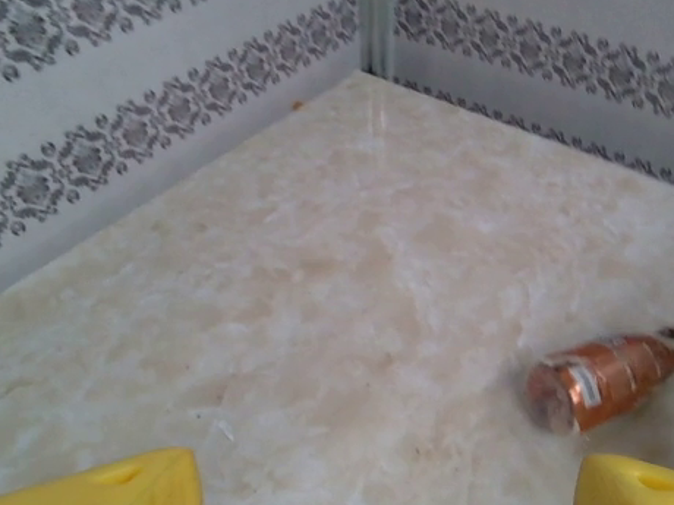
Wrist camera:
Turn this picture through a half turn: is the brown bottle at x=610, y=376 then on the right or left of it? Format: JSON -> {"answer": "left"}
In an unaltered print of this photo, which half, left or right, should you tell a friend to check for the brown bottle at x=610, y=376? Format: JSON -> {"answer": "right"}
